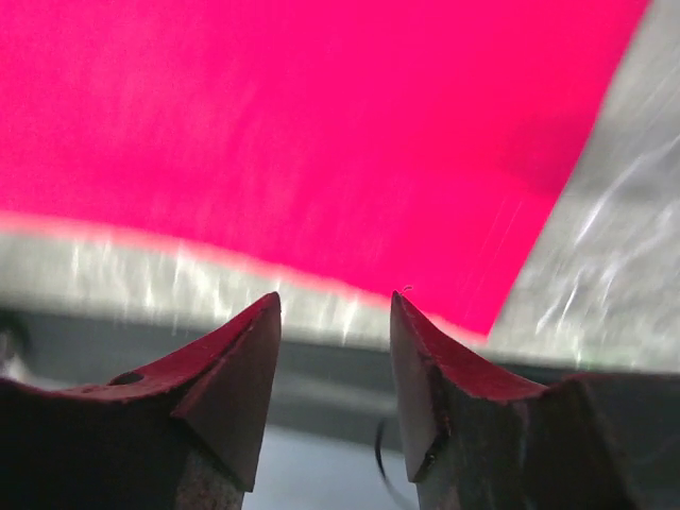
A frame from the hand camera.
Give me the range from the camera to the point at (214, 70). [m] 0.201 meters.
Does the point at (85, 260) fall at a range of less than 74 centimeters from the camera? Yes.
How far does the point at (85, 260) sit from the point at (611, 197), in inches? 13.9 inches.
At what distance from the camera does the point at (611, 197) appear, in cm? 17.6 centimeters.
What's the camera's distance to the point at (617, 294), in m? 0.200 meters.
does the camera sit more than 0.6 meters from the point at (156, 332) No.
